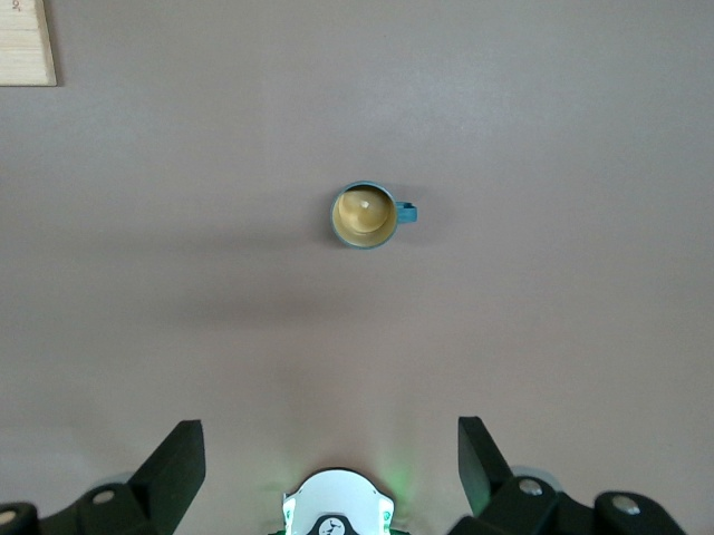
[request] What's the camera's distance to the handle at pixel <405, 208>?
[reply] around 57.7 cm
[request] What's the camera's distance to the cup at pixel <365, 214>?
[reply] around 60.7 cm
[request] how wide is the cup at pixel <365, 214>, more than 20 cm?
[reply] no
